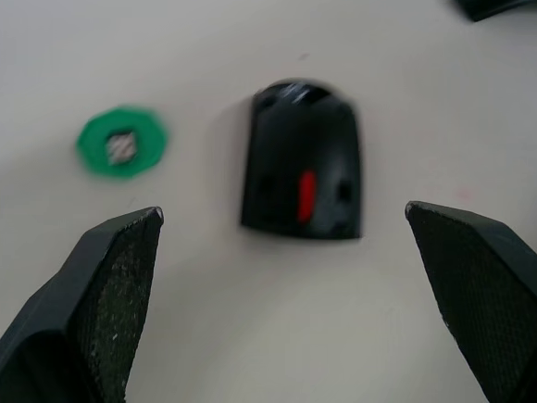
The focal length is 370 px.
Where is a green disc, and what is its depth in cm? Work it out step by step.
Position in the image: (120, 141)
Edges: (83, 161), (161, 122)
Size in pixels = sqrt((161 - 83)^2 + (161 - 122)^2) = 87 px
Real size: about 4.6 cm
Depth = focal length * real size / size in pixels = 370 * 4.6 / 87 = 19.6 cm
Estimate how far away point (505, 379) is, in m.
0.064
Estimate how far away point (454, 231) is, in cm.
8.0
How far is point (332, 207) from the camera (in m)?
0.166
